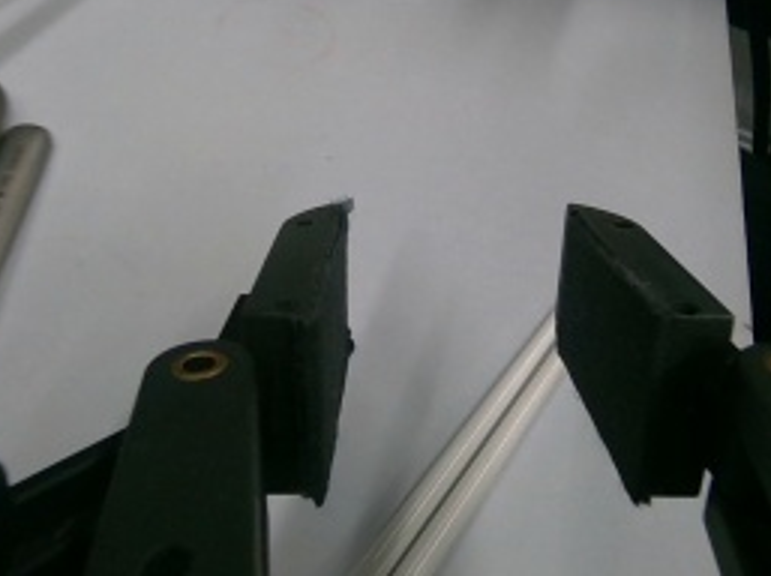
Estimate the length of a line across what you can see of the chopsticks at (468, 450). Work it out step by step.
Real size ≈ 1.3 cm
Edge pixels: (451, 438), (500, 473)
Apparent size = √((500 - 451)² + (473 - 438)²) = 60 px
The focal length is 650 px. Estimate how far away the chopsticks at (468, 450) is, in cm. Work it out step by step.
Distance = focal length × real size / apparent size = 650 × 1.3 / 60 = 14.1 cm
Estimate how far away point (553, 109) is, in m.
0.228
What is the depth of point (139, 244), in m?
0.163
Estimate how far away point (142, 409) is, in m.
0.063
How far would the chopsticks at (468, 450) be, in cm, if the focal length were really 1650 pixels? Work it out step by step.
Distance = focal length × real size / apparent size = 1650 × 1.3 / 60 = 35.8 cm
